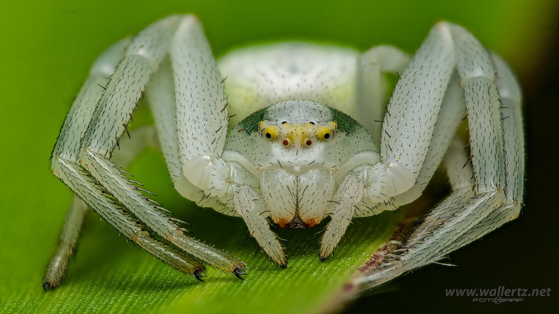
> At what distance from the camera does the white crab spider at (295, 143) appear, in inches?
0.6 in
